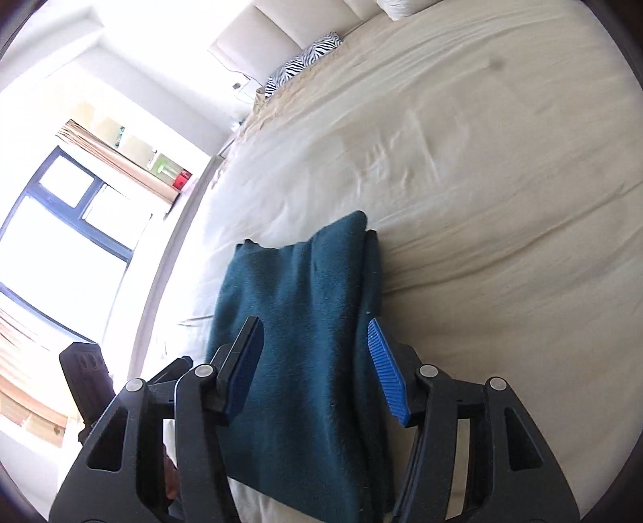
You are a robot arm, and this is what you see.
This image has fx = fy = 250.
<question>i need the depth for the surface at (249,125)
Measure in cm. Number only.</question>
<answer>105.3</answer>
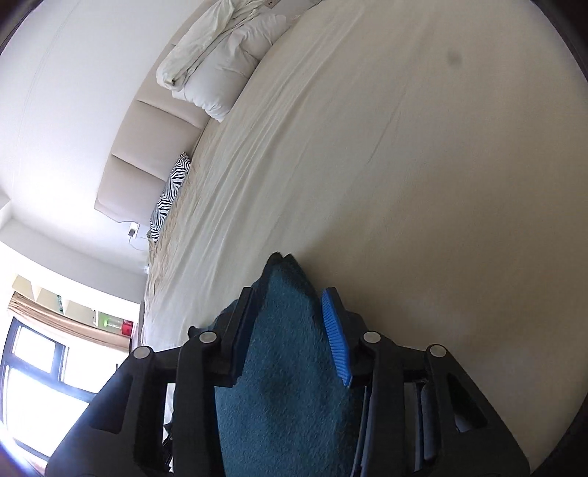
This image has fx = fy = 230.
<question>i need the depth for the surface at (368,104)
Measure in cm. Number only.</question>
<answer>14.7</answer>
